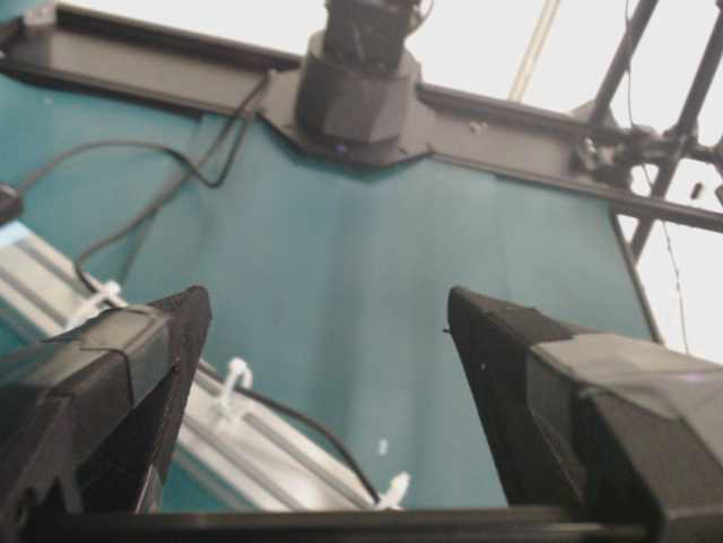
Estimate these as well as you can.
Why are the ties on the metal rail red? The ties on the metal rail are white, not red.
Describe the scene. Two dark gripper fingers reach up from the bottom of the view, in front of a large teal surface. A silvery metal rail with white ties and a black cable crosses the lower left. A dark frame with a black mount or robot base runs along the far edge, with a bright background beyond.
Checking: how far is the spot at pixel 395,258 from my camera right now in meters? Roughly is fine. Approx. 0.68 metres.
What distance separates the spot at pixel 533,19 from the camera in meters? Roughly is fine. Approx. 1.46 metres.
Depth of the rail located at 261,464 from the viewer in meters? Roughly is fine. Approx. 0.44 metres.
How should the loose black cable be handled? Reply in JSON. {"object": "black cable", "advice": "Grip it gently, avoid pulling or sharply bending it, and keep it clear of moving parts."}
